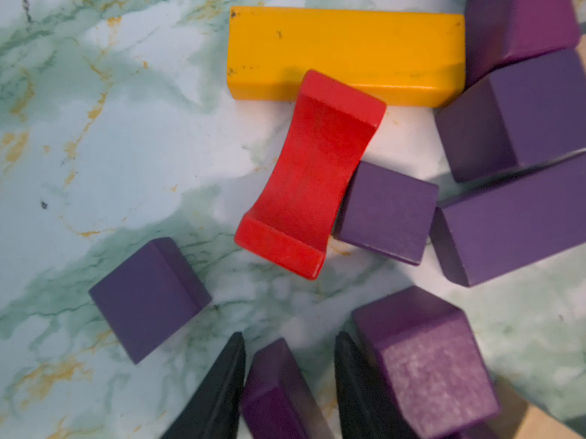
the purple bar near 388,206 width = 32 mm
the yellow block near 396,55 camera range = 94 mm
